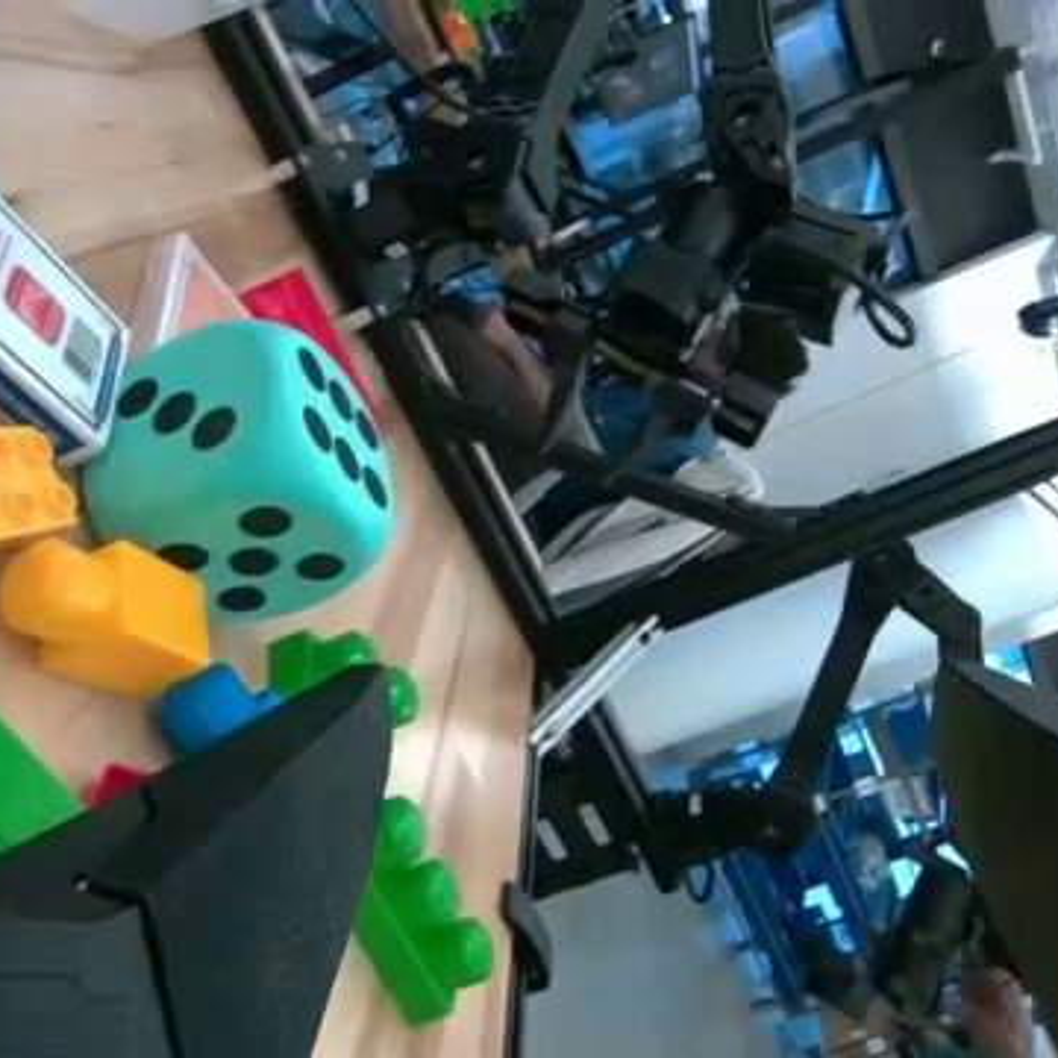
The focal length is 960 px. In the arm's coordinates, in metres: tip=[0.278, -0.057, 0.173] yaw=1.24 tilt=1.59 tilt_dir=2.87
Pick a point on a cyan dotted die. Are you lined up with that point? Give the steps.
Cyan dotted die: at (248, 465)
Going straight down, the gripper lands: left of the image
Gap right in the image ≈ -0.035 m (measured in the arm's xy plane; from this camera angle, the point appears right of the landing spot)
Gap up in the image ≈ 0.194 m
Image right, in the arm's axes = (cos(yaw), sin(yaw)) = (cos(1.24), sin(1.24)) = (0.325, 0.946)
Image up, in the arm's axes = (-sin(yaw), cos(yaw)) = (-0.946, 0.325)
Move = gap right × image right + gap up × image up = -0.035 × (0.325, 0.946) + 0.194 × (-0.946, 0.325) = (-0.195, 0.030) m
Goal = tip + move = (0.278, -0.057) + (-0.195, 0.030) = (0.083, -0.027) m
Distance to move = √((-0.195)² + 0.030²) = 0.197 m
Lined up (within 0.02 m)? 0.197 ≥ 0.02, so no
